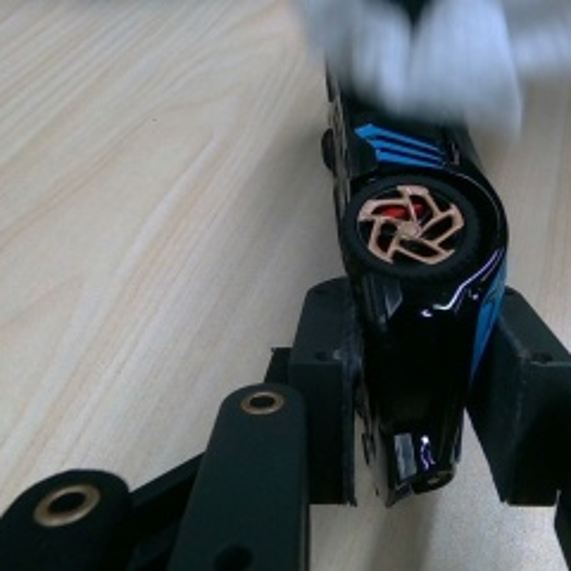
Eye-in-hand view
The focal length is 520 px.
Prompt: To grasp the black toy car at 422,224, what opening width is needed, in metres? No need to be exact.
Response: It measures about 0.02 metres.

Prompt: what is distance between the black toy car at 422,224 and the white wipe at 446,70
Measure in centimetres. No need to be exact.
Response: The distance is about 4 centimetres.

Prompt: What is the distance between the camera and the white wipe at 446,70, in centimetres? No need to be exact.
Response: Looks like 9 centimetres.

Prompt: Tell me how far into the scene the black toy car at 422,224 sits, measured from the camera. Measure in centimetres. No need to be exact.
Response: Roughly 7 centimetres.

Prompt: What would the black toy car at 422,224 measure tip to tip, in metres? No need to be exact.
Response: I make the black toy car at 422,224 about 0.06 metres.

